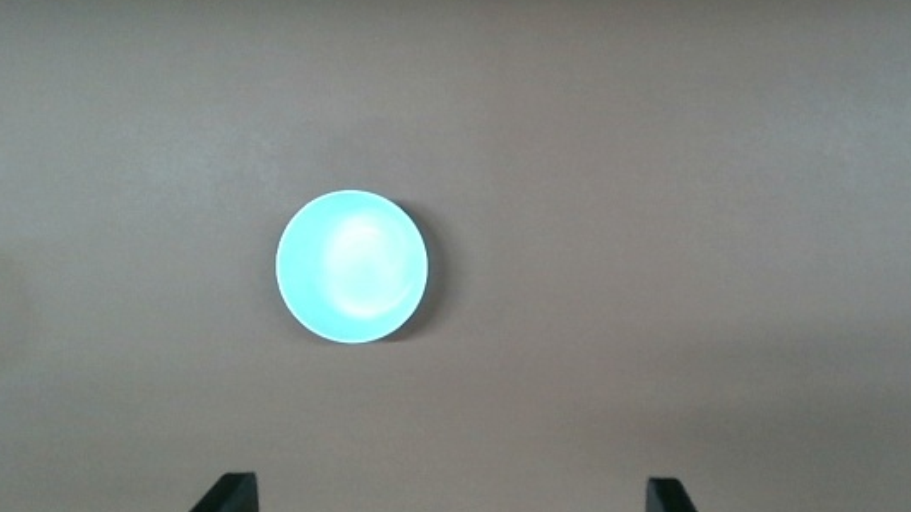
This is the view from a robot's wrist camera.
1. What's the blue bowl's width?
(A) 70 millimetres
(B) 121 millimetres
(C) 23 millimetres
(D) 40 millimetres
(B)
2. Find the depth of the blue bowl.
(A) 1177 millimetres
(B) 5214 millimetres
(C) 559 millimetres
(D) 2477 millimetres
(C)
